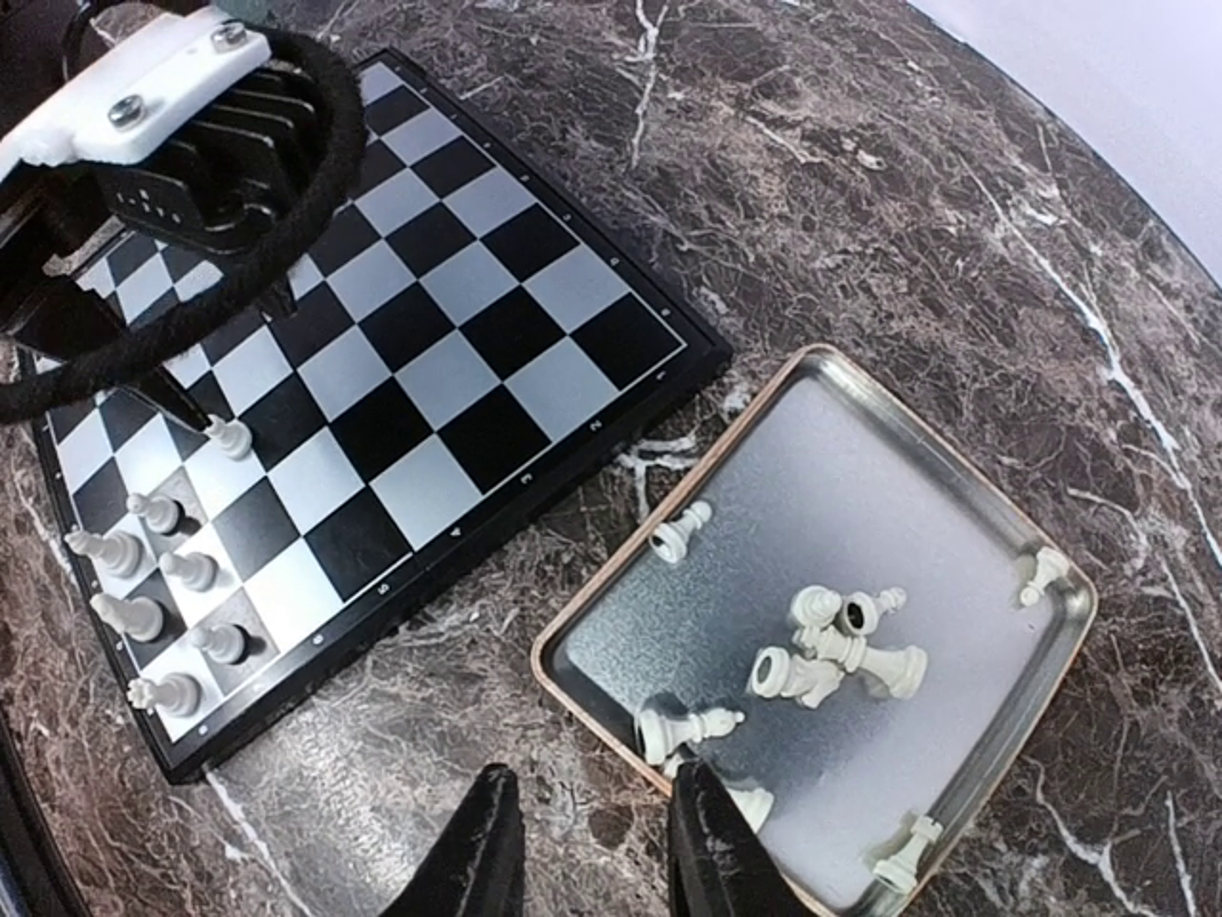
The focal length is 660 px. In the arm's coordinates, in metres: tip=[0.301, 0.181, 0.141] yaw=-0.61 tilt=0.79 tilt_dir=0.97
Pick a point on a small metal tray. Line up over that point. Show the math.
Small metal tray: pixel (829, 486)
Going straight down, the gripper lands at: (602, 736)
Offset right in the image ≈ 0.088 m
Offset up in the image ≈ 0.090 m
Image right, in the arm's axes = (cos(yaw), sin(yaw)) = (cos(-0.61), sin(-0.61)) = (0.820, -0.573)
Image up, in the arm's axes = (-sin(yaw), cos(yaw)) = (0.573, 0.820)
Move = offset right * image right + offset up * image up = 0.088 * (0.820, -0.573) + 0.090 * (0.573, 0.820) = (0.124, 0.023) m
Target = tip + move = (0.301, 0.181) + (0.124, 0.023) = (0.425, 0.204) m
Distance to move = sqrt(0.124^2 + 0.023^2) = 0.126 m
Lined up already (within 0.02 m)? 0.126 >= 0.02, so no
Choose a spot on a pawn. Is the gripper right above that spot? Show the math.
Pawn: pixel (176, 696)
Going straight down, the gripper lands at: (602, 736)
Offset right in the image ≈ -0.159 m
Offset up in the image ≈ 0.002 m
Image right, in the arm's axes = (cos(yaw), sin(yaw)) = (cos(-0.61), sin(-0.61)) = (0.820, -0.573)
Image up, in the arm's axes = (-sin(yaw), cos(yaw)) = (0.573, 0.820)
Move = offset right * image right + offset up * image up = -0.159 * (0.820, -0.573) + 0.002 * (0.573, 0.820) = (-0.129, 0.093) m
Target = tip + move = (0.301, 0.181) + (-0.129, 0.093) = (0.172, 0.274) m
Distance to move = sqrt((-0.129)^2 + 0.093^2) = 0.159 m
Lined up (within 0.02 m)? 0.159 >= 0.02, so no
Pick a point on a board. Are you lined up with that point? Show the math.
Board: pixel (478, 344)
Going straight down, the gripper lands at: (602, 736)
Offset right in the image ≈ -0.048 m
Offset up in the image ≈ 0.145 m
Image right, in the arm's axes = (cos(yaw), sin(yaw)) = (cos(-0.61), sin(-0.61)) = (0.820, -0.573)
Image up, in the arm's axes = (-sin(yaw), cos(yaw)) = (0.573, 0.820)
Move = offset right * image right + offset up * image up = -0.048 * (0.820, -0.573) + 0.145 * (0.573, 0.820) = (0.044, 0.146) m
Target = tip + move = (0.301, 0.181) + (0.044, 0.146) = (0.345, 0.327) m
Distance to move = sqrt(0.044^2 + 0.146^2) = 0.152 m
Lined up (within 0.02 m)? 0.152 >= 0.02, so no
